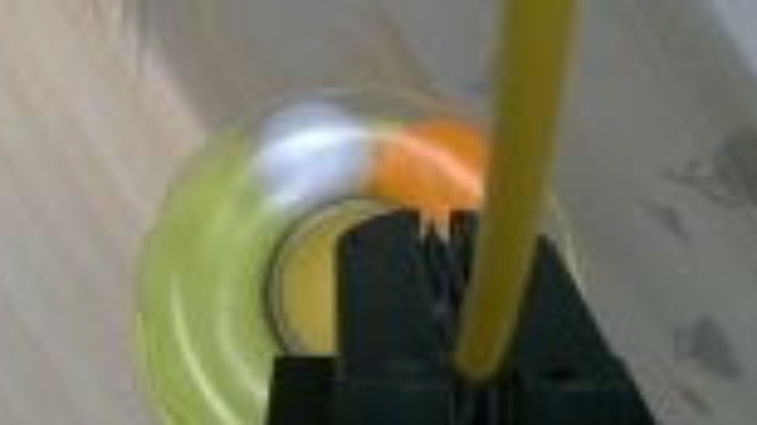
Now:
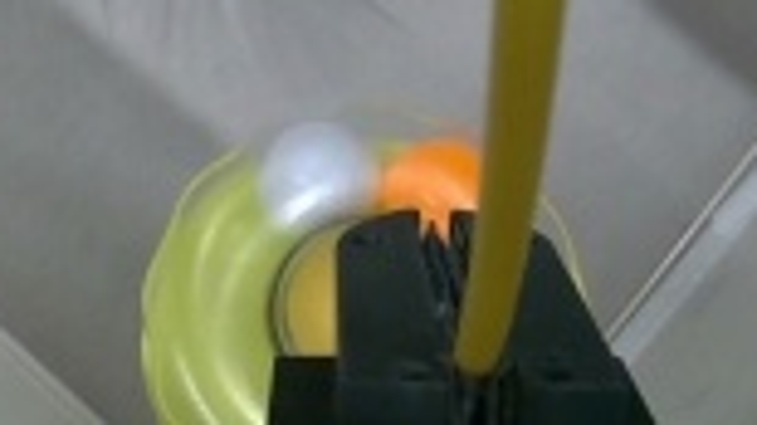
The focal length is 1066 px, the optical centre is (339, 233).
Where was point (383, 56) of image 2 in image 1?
out of view
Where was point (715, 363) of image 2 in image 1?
out of view
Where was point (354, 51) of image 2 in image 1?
out of view
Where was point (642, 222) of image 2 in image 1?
out of view
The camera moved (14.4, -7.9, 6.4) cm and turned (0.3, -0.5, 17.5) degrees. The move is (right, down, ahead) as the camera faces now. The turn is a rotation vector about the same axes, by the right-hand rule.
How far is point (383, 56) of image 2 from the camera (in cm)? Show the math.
Match in image 1: out of view, so can't triangulate
Depth ≈ 34.4 cm
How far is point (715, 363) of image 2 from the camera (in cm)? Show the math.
Match in image 1: out of view, so can't triangulate
Depth ≈ 27.6 cm
